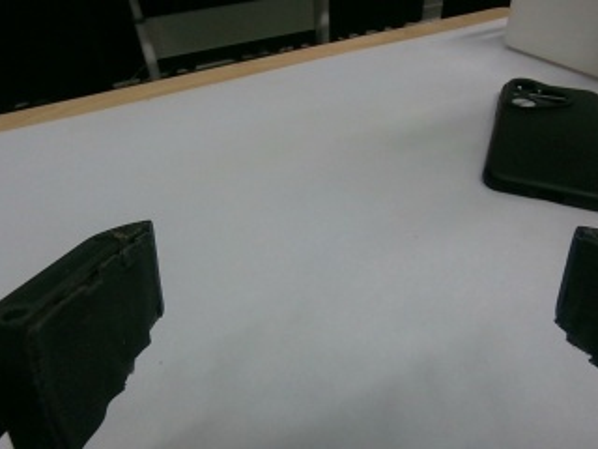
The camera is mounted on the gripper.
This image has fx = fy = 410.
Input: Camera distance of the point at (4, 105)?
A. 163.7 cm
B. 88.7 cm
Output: A. 163.7 cm
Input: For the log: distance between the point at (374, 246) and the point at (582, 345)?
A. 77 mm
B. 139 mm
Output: B. 139 mm
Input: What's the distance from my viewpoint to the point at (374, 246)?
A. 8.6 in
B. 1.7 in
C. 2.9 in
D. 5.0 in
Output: A. 8.6 in
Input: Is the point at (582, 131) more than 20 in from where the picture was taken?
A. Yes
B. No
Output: B. No
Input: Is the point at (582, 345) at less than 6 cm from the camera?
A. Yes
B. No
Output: B. No
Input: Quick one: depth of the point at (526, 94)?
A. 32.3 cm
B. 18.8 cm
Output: A. 32.3 cm
